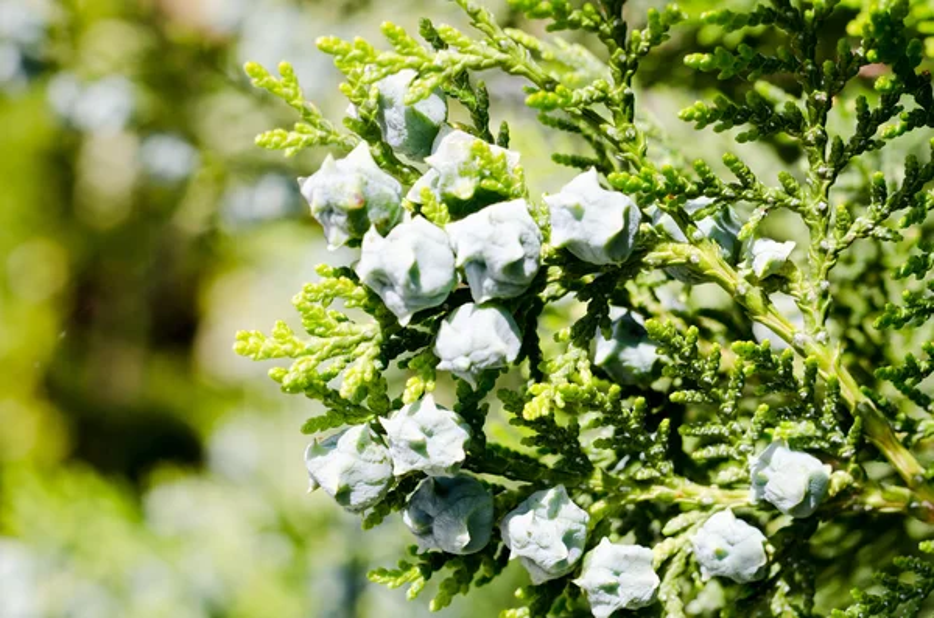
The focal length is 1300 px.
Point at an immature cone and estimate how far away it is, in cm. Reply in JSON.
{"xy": [461, 172], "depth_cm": 19.1}
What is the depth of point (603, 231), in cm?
18.5
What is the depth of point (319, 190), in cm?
18.8
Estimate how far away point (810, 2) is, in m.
0.205
